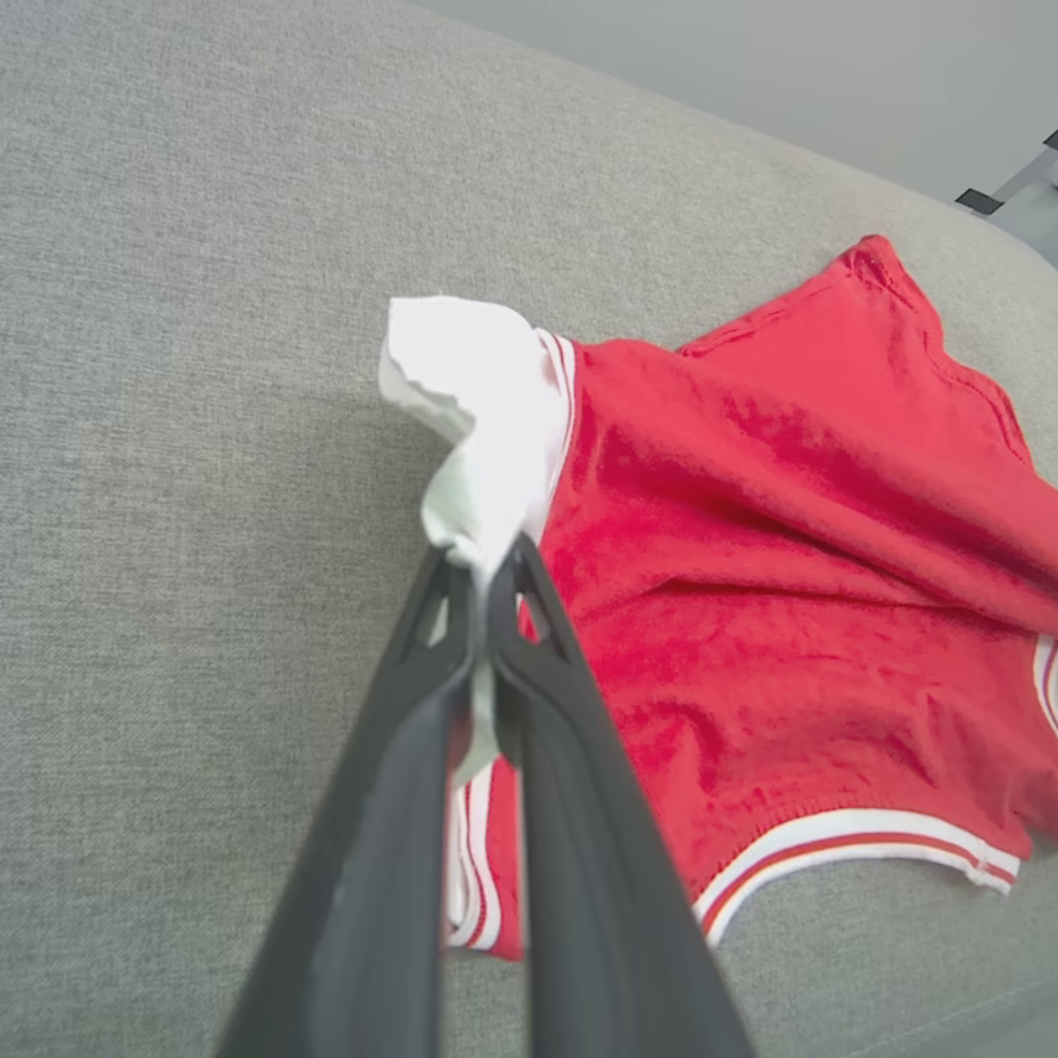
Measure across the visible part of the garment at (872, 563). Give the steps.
Actual size ≈ 24.3 cm
Edge pixels: (762, 308), (1011, 884)
Size in the image = sqrt((1011 - 762)^2 + (884 - 308)^2) = 628 px
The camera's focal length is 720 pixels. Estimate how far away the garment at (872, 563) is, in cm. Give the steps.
Depth = focal length * actual size / size in the image = 720 * 24.3 / 628 = 27.9 cm
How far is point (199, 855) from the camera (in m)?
0.165
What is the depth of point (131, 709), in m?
0.170
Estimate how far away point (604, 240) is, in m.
0.312
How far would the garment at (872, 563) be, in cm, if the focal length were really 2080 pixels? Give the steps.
Depth = focal length * actual size / size in the image = 2080 * 24.3 / 628 = 80.5 cm
